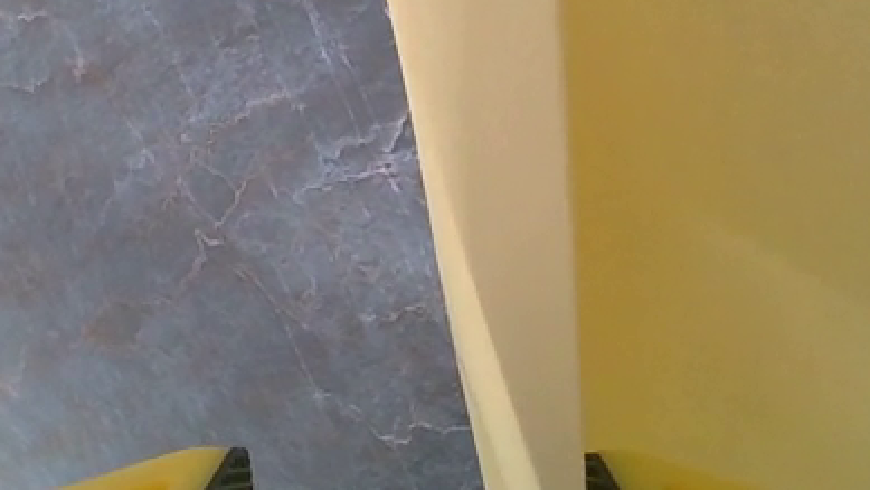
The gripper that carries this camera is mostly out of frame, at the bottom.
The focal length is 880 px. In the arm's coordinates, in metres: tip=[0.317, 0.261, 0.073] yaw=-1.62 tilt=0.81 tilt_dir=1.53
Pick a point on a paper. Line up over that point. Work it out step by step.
Paper: pixel (763, 224)
Where the gripper would land: (688, 282)
Error right in the picture ≈ 0.008 m
Error up in the picture ≈ 0.013 m
Picture right, in the arm's axes = (cos(yaw), sin(yaw)) = (cos(-1.62), sin(-1.62)) = (-0.049, -0.999)
Picture up, in the arm's axes = (-sin(yaw), cos(yaw)) = (0.999, -0.049)
Move = error right × picture right + error up × picture up = 0.008 × (-0.049, -0.999) + 0.013 × (0.999, -0.049) = (0.013, -0.009) m
Goal = tip + move = (0.317, 0.261) + (0.013, -0.009) = (0.330, 0.252) m
Length of the move = √(0.013² + (-0.009)²) = 0.016 m
Lined up before the move (within 0.02 m)? 0.016 < 0.02, so yes
